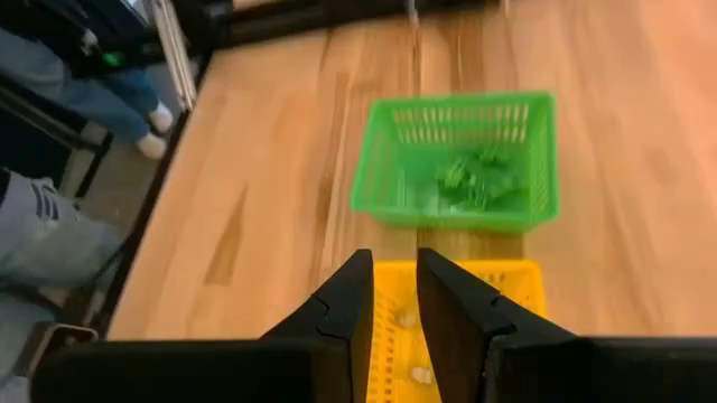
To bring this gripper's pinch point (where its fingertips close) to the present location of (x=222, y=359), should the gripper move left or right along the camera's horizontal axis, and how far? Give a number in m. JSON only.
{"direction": "left", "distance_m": 0.025}

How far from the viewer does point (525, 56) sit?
14.87 inches

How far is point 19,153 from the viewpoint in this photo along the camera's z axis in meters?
1.788

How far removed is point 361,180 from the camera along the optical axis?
0.299 meters

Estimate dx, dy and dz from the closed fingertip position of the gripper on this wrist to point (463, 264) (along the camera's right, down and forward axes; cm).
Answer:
(5.6, 2.5, 13.9)

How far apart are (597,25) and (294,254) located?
1.265 ft

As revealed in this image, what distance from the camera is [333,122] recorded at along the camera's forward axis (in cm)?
41.2

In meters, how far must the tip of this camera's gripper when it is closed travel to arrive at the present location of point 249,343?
0.076

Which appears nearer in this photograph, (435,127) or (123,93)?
(435,127)

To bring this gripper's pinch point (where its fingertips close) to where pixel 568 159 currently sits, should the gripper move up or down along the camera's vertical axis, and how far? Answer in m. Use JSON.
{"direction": "up", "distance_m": 0.055}

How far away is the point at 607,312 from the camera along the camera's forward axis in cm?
25.5

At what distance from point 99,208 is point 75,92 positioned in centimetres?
61.7

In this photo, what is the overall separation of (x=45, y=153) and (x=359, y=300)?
8.213 feet

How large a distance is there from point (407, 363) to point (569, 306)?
127 millimetres

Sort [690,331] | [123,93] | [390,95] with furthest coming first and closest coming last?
[123,93], [390,95], [690,331]

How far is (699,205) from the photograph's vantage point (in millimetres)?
269

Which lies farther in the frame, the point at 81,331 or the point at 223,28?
the point at 223,28

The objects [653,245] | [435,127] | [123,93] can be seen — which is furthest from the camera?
[123,93]

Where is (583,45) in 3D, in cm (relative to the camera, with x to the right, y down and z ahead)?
(22.0, -15.8, 36.4)

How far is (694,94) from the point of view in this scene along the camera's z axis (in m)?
0.309

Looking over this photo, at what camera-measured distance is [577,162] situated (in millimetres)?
311

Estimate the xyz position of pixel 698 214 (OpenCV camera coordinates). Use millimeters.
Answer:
(247, 10, 267)

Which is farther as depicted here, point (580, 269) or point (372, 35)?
point (372, 35)

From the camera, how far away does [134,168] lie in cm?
190.1

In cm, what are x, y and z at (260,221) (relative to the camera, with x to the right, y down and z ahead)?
(-10.9, 2.1, 37.7)

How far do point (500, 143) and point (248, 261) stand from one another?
26.5 centimetres

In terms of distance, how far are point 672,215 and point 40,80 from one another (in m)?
1.941
